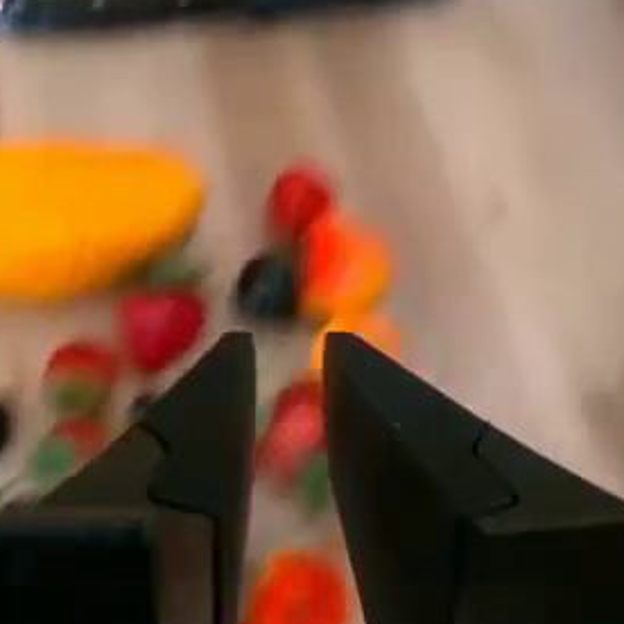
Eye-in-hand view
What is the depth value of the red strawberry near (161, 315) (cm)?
about 24.2 centimetres
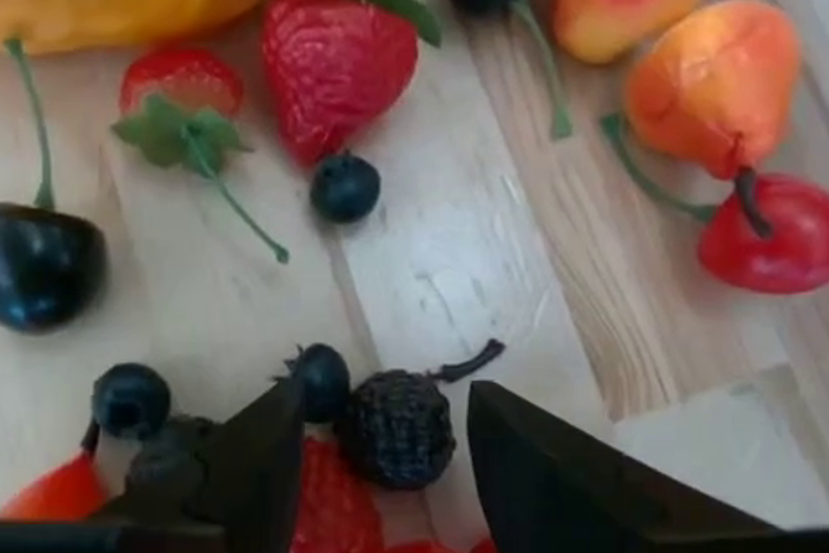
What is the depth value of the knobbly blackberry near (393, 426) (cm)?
about 11.0 centimetres
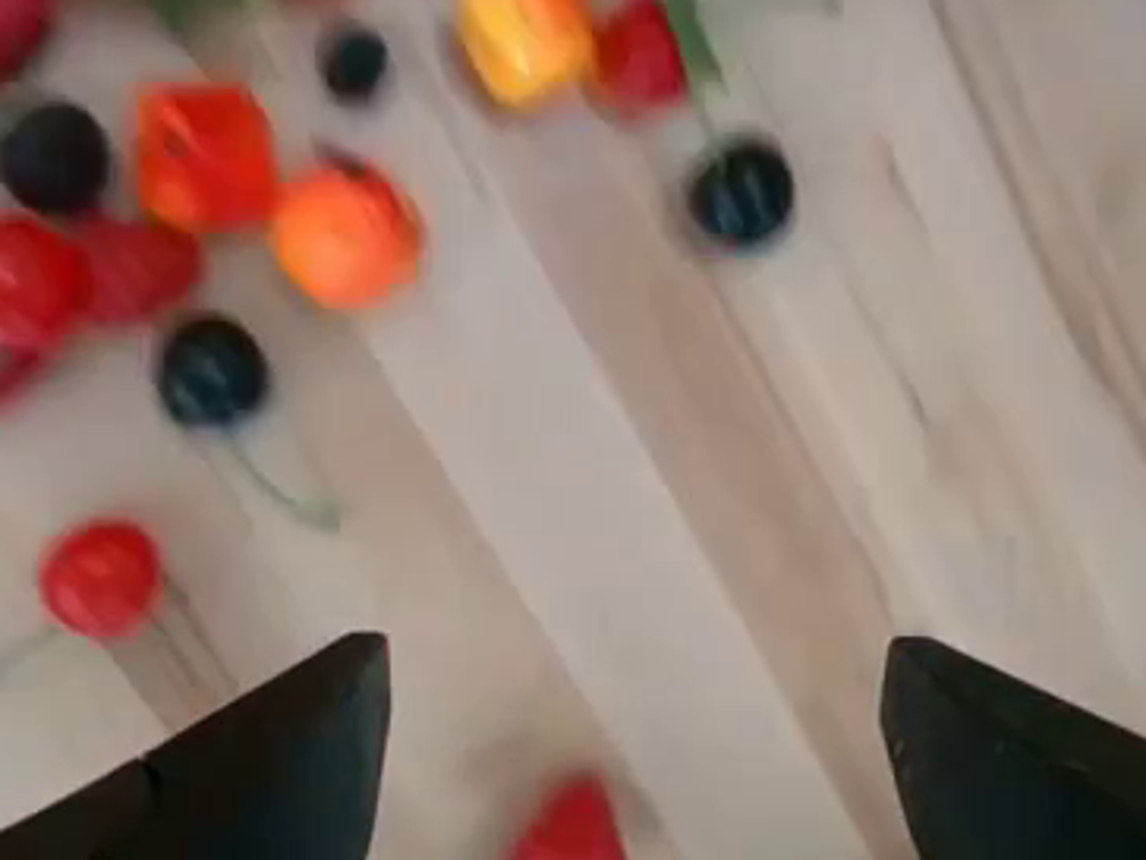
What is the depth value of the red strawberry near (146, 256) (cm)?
about 20.5 centimetres
